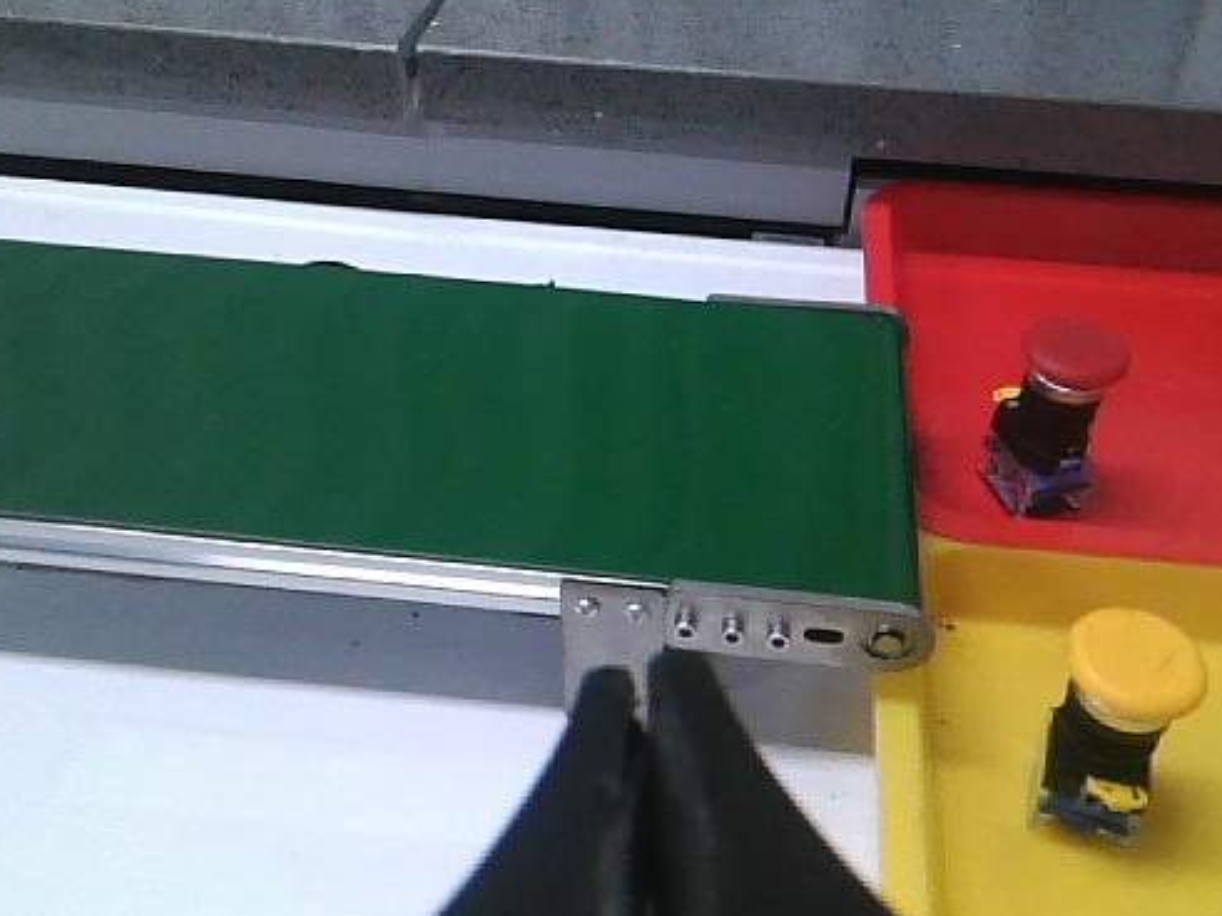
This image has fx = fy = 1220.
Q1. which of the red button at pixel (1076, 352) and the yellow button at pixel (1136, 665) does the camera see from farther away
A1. That's the red button.

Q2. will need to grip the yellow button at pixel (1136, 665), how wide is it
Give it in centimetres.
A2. 3.5 cm

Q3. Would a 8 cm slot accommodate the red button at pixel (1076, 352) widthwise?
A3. Yes

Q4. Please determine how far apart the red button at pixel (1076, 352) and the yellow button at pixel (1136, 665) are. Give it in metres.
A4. My estimate is 0.141 m.

